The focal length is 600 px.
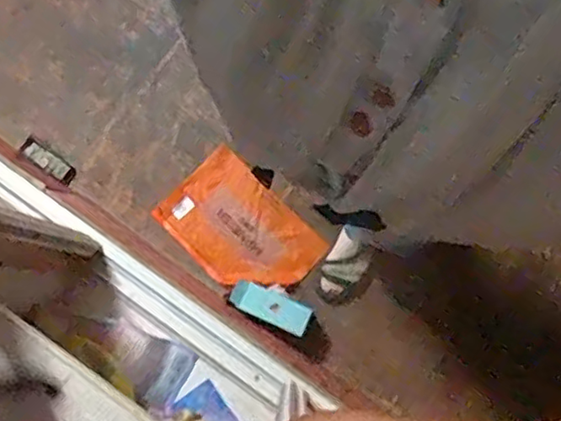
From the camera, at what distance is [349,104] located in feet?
0.940

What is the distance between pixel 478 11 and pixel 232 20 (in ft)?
0.402

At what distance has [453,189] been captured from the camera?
286mm

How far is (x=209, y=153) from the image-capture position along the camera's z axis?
1402 millimetres

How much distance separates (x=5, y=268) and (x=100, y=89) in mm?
597

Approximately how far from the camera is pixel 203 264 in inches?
52.01

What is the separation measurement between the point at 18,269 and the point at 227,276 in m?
0.451

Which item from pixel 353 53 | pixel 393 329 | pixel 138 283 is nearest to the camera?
pixel 353 53

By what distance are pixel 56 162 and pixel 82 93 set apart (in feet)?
0.575

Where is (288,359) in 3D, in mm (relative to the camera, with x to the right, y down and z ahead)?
(16, 304, 1230)

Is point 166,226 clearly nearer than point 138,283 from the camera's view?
No

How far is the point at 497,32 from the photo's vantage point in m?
0.214

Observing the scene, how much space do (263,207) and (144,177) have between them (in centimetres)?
28.9

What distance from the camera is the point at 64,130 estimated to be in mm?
1403

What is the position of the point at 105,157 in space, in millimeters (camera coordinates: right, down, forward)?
(-409, -123, 1409)

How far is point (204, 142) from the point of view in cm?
141.4

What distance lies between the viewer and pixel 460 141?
0.262 metres

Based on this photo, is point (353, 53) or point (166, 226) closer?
point (353, 53)

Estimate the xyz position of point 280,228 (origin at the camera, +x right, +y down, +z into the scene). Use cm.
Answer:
(-0.1, 4.1, 134.5)

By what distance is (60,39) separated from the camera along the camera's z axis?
1389mm

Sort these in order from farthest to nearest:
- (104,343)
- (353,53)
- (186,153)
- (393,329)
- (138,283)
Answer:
(186,153), (393,329), (138,283), (104,343), (353,53)

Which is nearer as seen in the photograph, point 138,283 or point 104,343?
point 104,343

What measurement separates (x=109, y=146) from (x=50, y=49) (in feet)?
0.847
